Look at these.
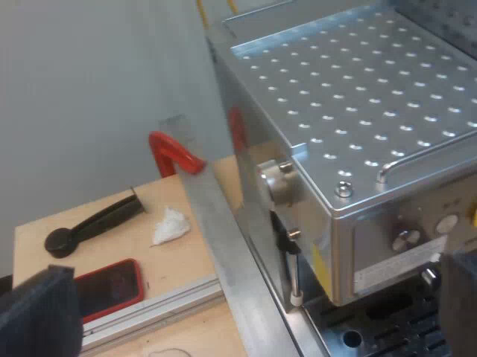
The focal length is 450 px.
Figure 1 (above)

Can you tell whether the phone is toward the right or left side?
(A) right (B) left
B
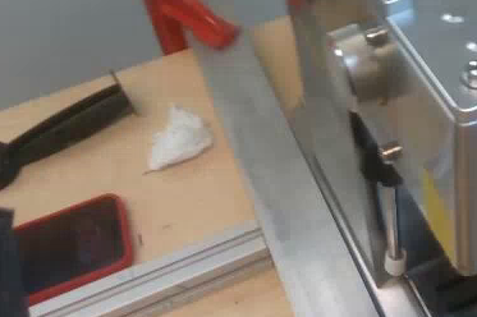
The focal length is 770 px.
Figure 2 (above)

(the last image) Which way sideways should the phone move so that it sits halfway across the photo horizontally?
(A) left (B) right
B
